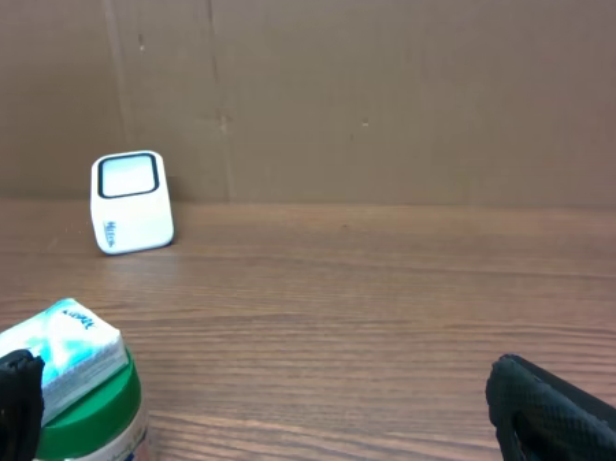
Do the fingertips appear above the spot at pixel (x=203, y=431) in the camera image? Yes.
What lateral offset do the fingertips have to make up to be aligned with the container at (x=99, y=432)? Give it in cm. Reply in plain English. The off-center distance of the container at (x=99, y=432) from the gripper centerline is 9.0cm to the left.
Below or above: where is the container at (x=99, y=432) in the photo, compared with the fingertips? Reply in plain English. The container at (x=99, y=432) appears below the fingertips in the photo.
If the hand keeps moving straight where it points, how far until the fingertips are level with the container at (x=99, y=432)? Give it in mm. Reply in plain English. The along-axis distance from the fingertips to the container at (x=99, y=432) works out to 83mm.
